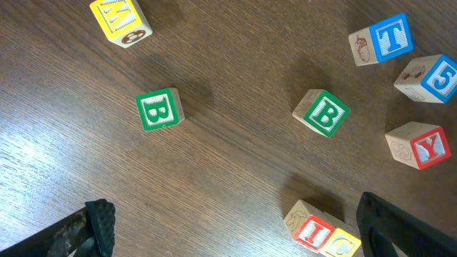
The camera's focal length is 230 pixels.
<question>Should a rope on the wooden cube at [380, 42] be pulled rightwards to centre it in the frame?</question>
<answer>no</answer>
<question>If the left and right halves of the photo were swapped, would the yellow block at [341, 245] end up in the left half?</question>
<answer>yes</answer>
